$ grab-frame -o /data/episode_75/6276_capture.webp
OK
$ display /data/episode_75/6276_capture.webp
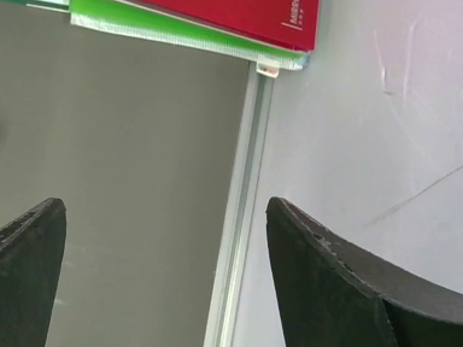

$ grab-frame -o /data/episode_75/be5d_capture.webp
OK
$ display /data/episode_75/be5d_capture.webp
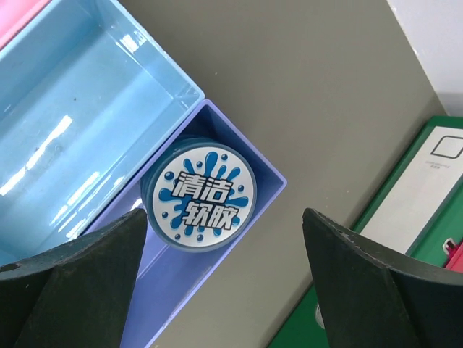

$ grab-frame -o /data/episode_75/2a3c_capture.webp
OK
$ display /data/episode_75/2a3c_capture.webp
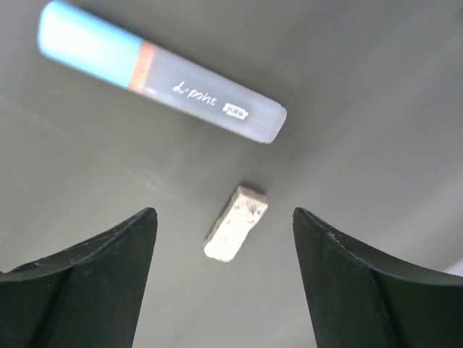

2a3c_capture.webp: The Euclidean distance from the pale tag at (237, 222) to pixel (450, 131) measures 14.5 cm.
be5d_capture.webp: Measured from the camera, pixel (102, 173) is 20.3 cm away.
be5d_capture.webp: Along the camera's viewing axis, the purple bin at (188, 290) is 16.7 cm out.
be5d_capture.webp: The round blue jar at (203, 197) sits 15.9 cm from the camera.
